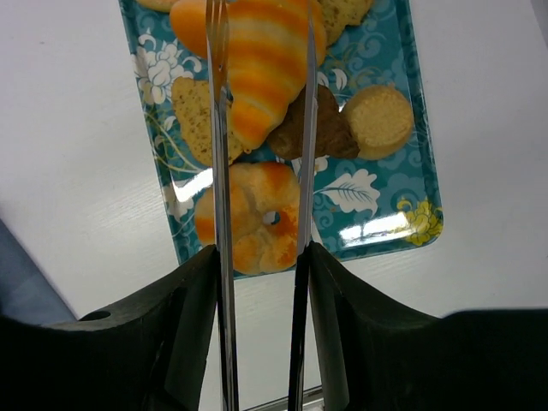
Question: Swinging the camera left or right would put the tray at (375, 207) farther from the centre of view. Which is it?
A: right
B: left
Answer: B: left

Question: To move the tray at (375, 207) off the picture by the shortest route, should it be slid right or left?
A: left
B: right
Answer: B: right

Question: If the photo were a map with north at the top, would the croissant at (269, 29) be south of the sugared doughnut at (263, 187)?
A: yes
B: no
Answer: B: no

